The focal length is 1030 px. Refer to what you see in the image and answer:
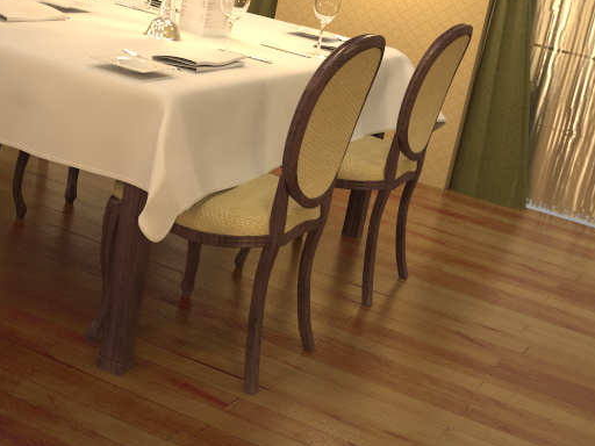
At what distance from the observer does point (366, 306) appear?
135 inches

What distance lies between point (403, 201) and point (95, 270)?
1.10 metres

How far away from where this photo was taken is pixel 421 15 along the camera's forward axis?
4989 mm

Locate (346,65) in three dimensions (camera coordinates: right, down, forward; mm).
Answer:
(120, -382, 2493)

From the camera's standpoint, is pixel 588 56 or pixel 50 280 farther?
pixel 588 56

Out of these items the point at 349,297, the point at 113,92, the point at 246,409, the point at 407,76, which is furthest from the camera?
the point at 407,76

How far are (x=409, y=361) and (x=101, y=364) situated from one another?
94 centimetres

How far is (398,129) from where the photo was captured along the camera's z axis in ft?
10.7

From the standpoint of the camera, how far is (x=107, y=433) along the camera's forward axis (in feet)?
7.77

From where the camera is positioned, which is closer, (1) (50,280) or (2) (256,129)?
(2) (256,129)

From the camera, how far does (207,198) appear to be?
2622 millimetres

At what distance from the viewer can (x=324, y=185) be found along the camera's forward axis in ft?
8.98

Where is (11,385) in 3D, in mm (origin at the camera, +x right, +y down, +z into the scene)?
(-692, 391, 2495)

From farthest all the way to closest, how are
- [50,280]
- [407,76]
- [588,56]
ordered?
[588,56], [407,76], [50,280]

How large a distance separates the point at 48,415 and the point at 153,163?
64cm

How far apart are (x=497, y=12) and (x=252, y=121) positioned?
2.42m

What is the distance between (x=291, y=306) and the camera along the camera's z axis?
3.31 meters

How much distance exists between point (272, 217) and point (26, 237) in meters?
1.19

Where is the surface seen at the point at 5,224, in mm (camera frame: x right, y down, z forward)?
(-995, 6, 3510)

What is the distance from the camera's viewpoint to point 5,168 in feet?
13.4

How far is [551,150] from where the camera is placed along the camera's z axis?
5036 millimetres

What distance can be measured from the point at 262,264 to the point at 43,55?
753mm

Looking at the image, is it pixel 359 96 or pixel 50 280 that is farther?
pixel 50 280
